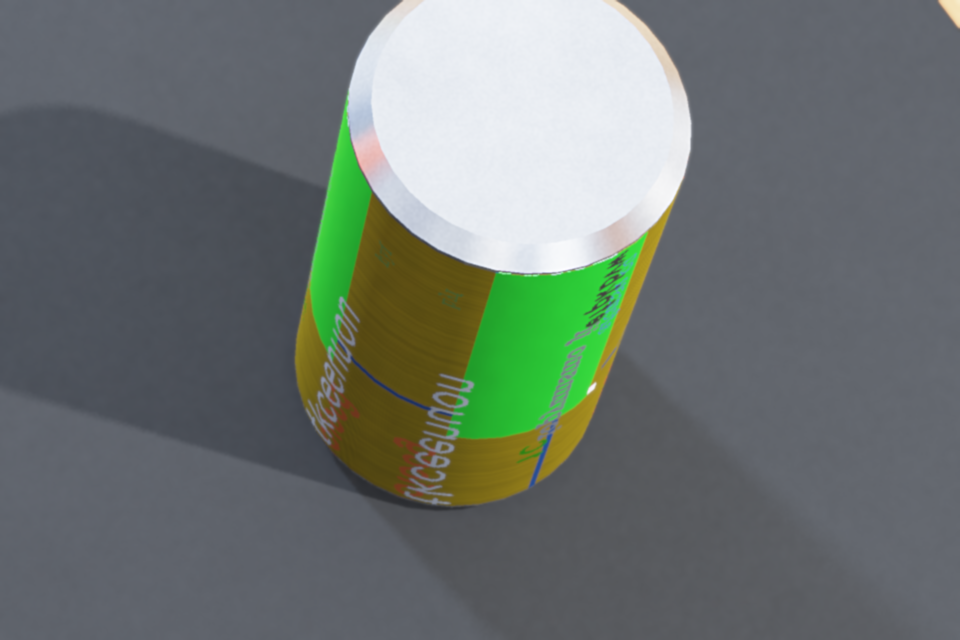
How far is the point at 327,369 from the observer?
0.828 metres

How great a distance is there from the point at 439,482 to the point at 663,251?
0.085m

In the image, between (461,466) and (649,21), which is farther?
(649,21)

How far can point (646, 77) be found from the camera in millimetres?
767

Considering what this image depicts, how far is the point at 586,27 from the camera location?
2.526 feet

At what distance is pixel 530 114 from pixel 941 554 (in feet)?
0.545

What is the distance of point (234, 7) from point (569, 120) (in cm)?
16.2

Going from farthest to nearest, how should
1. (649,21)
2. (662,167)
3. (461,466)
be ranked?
(649,21) > (461,466) > (662,167)

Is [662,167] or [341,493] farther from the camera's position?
[341,493]

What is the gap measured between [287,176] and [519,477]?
9.2 cm

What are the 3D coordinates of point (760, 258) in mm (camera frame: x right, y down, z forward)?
(62, -14, 892)

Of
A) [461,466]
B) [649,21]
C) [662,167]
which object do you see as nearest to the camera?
[662,167]

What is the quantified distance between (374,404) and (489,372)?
0.038 meters

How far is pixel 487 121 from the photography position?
0.758m

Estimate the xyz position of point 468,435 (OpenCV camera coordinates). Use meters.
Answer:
(-0.002, 0.024, 0.818)

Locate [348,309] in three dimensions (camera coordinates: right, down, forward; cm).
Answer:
(-2.6, -0.2, 79.9)

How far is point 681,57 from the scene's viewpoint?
91.2 cm

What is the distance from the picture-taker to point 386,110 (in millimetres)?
756

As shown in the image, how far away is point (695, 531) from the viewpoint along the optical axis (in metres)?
0.862

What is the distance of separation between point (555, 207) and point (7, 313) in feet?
0.528

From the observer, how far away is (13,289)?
2.838 ft

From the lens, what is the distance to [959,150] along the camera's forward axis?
2.988 ft
